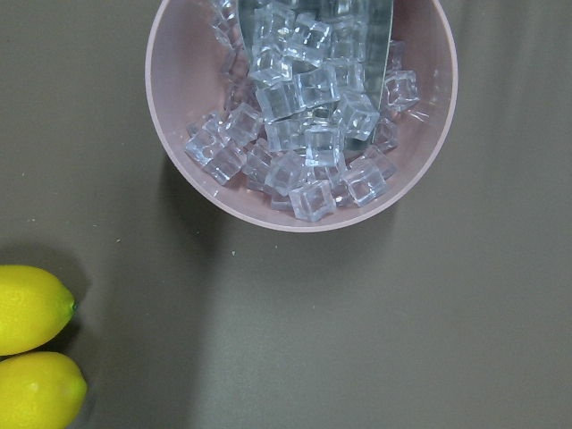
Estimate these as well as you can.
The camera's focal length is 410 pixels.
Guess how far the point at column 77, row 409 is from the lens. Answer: around 32.0 cm
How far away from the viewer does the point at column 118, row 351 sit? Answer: around 35.7 cm
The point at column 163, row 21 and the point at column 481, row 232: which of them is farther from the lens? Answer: the point at column 481, row 232
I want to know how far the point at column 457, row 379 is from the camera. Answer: around 36.9 cm
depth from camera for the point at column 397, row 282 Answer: around 36.6 cm
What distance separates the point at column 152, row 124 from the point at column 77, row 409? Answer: around 23.7 cm
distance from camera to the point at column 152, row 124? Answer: around 35.7 cm
